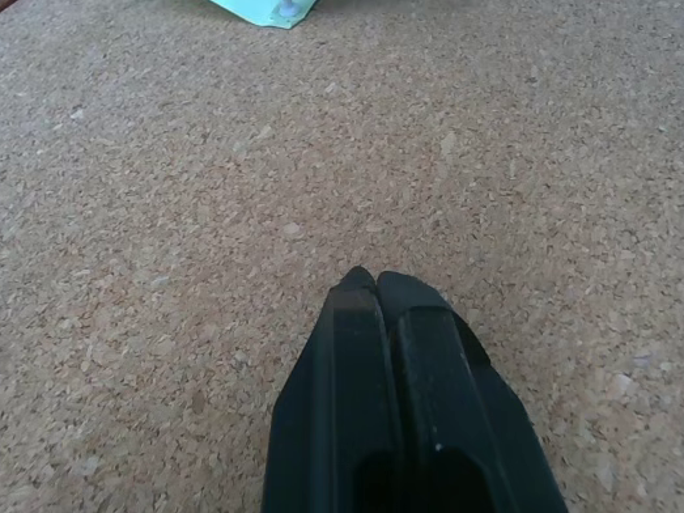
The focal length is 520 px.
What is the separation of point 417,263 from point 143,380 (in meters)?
0.06

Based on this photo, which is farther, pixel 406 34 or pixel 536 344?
pixel 406 34

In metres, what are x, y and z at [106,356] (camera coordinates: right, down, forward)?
(-0.048, 0.021, 0.104)

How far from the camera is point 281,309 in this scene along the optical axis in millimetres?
108

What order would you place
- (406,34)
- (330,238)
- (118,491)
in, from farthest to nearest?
(406,34) → (330,238) → (118,491)

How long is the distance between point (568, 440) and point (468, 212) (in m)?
0.05

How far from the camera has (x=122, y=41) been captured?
0.18 meters

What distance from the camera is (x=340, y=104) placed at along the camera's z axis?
0.14 m

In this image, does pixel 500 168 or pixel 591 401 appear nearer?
pixel 591 401

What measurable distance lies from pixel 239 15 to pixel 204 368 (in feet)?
0.43

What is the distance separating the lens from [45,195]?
134 mm

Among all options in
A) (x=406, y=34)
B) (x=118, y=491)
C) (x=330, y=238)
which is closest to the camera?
(x=118, y=491)

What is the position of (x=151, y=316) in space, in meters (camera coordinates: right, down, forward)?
(-0.041, 0.013, 0.109)

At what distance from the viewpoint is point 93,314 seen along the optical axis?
0.11 meters

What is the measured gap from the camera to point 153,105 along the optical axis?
0.503 feet

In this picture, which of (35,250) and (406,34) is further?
(406,34)

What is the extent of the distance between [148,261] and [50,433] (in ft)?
0.13

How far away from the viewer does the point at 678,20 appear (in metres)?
0.15

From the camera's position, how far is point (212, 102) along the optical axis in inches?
5.95

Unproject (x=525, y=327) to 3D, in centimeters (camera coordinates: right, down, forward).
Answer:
(3.5, 1.4, 10.0)

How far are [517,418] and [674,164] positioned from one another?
8.8 cm

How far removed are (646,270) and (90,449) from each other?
4.49 inches

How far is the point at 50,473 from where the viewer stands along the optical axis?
92 mm
